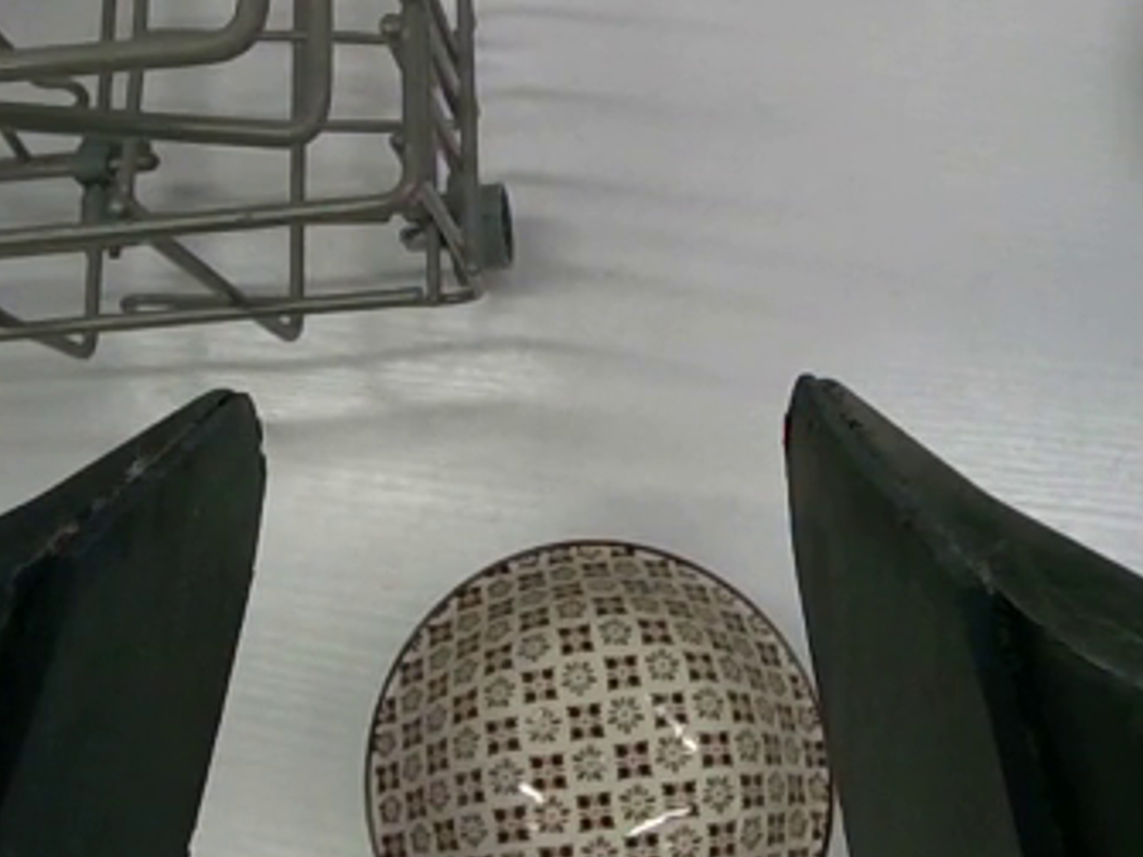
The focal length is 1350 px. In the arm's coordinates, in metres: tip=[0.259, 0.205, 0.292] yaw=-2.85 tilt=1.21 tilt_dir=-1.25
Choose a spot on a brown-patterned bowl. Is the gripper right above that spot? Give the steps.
Brown-patterned bowl: at (598, 763)
Spot straight below the gripper: (632, 586)
Error right in the image ≈ -0.013 m
Error up in the image ≈ -0.045 m
Image right, in the arm's axes = (cos(yaw), sin(yaw)) = (cos(-2.85), sin(-2.85)) = (-0.958, -0.287)
Image up, in the arm's axes = (-sin(yaw), cos(yaw)) = (0.287, -0.958)
Move = error right · image right + error up · image up = -0.013 · (-0.958, -0.287) + (-0.045) · (0.287, -0.958) = (0.000, 0.047) m
Target = tip + move = (0.259, 0.205) + (0.000, 0.047) = (0.259, 0.252) m
Length of the move = √(0.000² + 0.047²) = 0.047 m
Lined up (within 0.02 m)? 0.047 ≥ 0.02, so no
